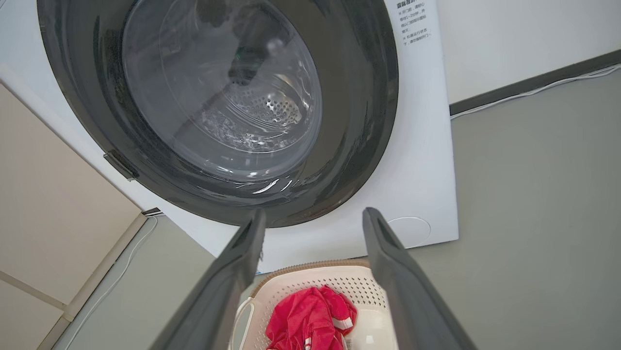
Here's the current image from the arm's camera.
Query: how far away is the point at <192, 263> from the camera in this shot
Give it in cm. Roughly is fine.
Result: 97 centimeters
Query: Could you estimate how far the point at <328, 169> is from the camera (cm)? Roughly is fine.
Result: 42 centimeters
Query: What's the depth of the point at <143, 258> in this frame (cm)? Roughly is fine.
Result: 117 centimeters
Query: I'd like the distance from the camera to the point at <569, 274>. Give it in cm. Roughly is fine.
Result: 43 centimeters
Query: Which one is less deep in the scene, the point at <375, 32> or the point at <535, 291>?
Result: The point at <375, 32>
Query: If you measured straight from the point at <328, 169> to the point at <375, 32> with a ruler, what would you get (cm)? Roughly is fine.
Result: 21 centimeters
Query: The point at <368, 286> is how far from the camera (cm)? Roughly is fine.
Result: 49 centimeters
